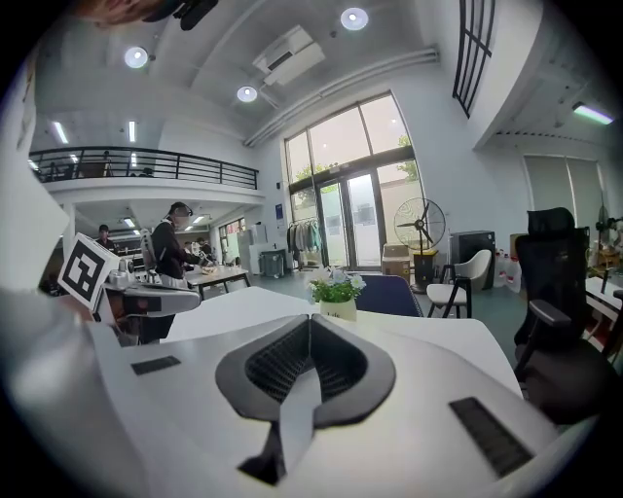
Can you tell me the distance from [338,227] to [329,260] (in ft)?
3.070

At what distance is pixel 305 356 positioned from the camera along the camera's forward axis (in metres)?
0.094

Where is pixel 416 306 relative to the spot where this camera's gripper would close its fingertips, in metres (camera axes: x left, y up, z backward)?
(-0.411, -0.192, -0.373)

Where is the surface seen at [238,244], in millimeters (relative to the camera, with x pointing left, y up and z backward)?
(2724, -12, -5028)

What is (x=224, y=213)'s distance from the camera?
5128 mm

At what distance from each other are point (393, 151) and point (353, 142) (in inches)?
40.57

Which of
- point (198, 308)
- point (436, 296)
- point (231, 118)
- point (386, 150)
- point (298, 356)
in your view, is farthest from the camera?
point (231, 118)

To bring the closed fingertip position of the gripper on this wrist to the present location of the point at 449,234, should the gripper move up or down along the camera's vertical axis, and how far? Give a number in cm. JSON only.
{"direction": "up", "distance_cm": 21.2}

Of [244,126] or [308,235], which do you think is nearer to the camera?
[308,235]

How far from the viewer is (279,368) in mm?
69

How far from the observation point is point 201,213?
435.3cm

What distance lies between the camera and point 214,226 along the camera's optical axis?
17.818 feet

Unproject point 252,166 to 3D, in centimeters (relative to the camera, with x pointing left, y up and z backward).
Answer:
(211.1, 273.1, -461.5)

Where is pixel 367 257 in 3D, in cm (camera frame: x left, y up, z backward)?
(-132.7, -31.5, -342.5)

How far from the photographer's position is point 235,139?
13.313 feet

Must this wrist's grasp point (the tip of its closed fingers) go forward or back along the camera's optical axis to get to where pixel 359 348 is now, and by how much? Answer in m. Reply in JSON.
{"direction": "back", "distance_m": 0.046}

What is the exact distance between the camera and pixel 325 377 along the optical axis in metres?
0.079

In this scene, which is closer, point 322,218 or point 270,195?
point 322,218

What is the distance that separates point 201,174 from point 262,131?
2359 millimetres

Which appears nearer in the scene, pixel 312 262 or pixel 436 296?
pixel 436 296

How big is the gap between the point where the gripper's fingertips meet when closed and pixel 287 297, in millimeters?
661

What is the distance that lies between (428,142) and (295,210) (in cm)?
375.0

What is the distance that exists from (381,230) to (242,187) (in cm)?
425.8

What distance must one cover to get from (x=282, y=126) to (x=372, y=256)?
4772mm

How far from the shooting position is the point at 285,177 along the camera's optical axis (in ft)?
13.980

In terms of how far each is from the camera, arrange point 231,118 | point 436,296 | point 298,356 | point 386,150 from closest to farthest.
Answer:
point 298,356
point 436,296
point 386,150
point 231,118

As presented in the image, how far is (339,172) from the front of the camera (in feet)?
11.384
